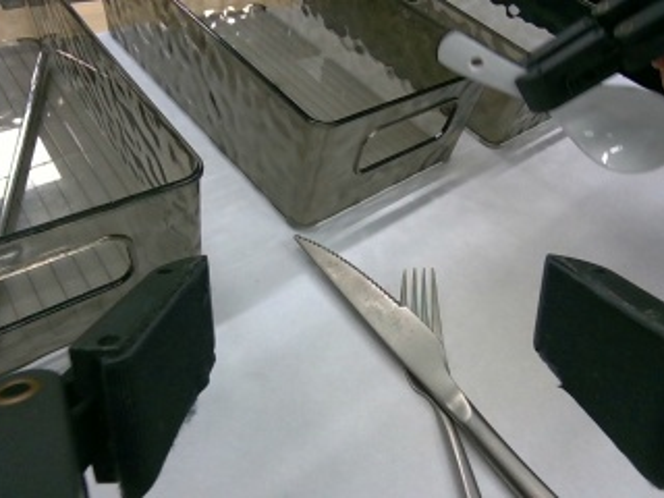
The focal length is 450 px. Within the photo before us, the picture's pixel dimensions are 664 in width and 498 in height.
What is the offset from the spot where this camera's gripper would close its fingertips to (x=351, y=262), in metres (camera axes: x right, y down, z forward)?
(0.000, 0.000, 0.145)

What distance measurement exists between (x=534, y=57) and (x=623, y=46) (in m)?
0.038

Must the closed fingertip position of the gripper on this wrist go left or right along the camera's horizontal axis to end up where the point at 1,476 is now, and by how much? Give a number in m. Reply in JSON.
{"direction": "left", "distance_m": 0.047}

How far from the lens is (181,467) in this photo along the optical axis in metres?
0.178

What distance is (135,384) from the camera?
0.066 meters

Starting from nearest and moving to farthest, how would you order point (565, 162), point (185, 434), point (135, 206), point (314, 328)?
1. point (135, 206)
2. point (185, 434)
3. point (314, 328)
4. point (565, 162)

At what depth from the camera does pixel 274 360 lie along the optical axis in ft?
0.702

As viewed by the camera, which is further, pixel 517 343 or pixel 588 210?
pixel 588 210

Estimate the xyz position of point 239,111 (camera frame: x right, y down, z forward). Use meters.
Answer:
(-0.052, -0.078, 0.255)

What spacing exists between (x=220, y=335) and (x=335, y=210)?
102 mm

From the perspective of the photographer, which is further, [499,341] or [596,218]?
[596,218]

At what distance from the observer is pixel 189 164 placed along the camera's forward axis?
0.184 meters

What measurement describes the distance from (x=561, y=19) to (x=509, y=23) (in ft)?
0.171

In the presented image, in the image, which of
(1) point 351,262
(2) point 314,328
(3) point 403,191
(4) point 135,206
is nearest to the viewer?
(4) point 135,206

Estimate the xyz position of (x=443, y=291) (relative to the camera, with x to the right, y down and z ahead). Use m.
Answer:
(0.064, 0.024, 0.257)

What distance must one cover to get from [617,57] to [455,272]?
0.134 metres

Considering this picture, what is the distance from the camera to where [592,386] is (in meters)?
0.083

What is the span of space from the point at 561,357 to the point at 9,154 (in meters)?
0.299

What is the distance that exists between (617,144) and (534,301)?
9.7 centimetres

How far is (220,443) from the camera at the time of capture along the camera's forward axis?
186 millimetres

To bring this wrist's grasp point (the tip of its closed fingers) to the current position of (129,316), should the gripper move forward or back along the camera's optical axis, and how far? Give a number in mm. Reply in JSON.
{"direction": "back", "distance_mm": 39}

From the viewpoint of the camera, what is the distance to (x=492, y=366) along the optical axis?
0.759 ft

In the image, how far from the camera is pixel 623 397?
7.6 centimetres

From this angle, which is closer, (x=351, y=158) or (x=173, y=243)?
(x=173, y=243)

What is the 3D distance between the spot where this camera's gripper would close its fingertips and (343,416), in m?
0.112

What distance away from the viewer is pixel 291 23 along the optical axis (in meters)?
0.420

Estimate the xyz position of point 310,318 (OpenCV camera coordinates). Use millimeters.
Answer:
(-11, 36, 231)
